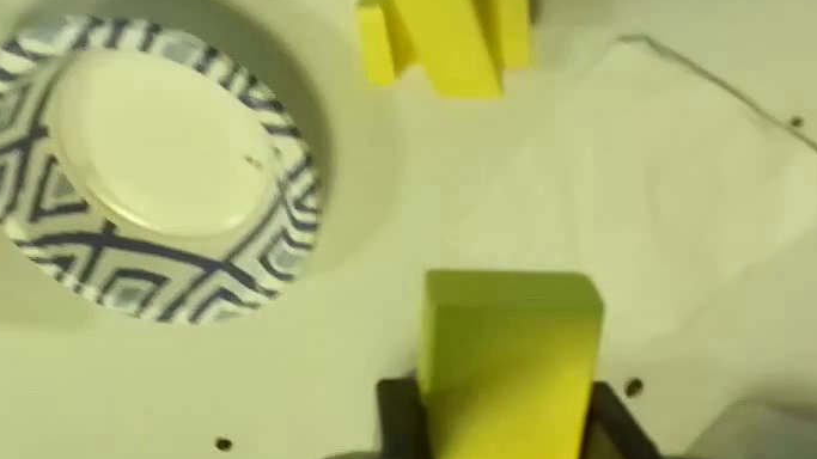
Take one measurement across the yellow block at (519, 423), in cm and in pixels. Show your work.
Physical span ≈ 2.8 cm
Opposite edges: (427, 418), (583, 428)
Span in the image = √((583 - 427)² + (428 - 418)²) = 156 px
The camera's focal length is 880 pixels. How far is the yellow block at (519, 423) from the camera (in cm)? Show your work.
Depth = focal length × physical span / span in the image = 880 × 2.8 / 156 = 15.8 cm
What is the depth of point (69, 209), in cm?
41.3
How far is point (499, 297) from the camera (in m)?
0.150
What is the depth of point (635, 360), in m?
0.450
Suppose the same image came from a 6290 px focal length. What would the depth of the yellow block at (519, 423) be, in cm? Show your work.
Depth = focal length × physical span / span in the image = 6290 × 2.8 / 156 = 112.9 cm
